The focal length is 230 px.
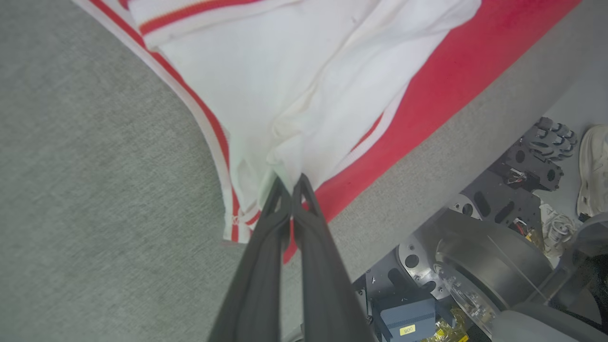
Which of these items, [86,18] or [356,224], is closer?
[86,18]

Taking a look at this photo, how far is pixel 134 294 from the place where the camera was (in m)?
0.13

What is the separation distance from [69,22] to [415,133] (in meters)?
0.20

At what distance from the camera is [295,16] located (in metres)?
0.12

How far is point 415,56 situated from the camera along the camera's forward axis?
0.418ft

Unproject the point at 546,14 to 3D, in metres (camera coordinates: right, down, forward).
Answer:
(0.183, -0.113, 0.161)

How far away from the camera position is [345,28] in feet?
0.38

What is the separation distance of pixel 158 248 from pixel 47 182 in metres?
0.06

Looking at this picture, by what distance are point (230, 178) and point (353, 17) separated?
106 mm

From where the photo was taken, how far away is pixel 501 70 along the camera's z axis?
16.5cm

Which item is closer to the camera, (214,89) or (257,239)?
(257,239)

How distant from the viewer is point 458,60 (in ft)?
0.49

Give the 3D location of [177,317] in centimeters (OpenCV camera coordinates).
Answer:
(-7.8, 9.4, 13.8)

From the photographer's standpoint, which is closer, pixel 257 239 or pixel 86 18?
pixel 257 239

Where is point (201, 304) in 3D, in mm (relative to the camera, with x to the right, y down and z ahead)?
(-64, 87, 140)

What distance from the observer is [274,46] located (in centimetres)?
11.5

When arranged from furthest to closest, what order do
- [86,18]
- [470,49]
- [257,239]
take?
[470,49], [86,18], [257,239]

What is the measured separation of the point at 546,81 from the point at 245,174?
25.5cm

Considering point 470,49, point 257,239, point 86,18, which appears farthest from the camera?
point 470,49

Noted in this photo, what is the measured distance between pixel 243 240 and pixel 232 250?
0.50 inches

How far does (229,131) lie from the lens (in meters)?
0.12

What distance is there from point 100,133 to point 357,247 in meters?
0.17

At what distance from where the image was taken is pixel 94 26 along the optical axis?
0.10 m
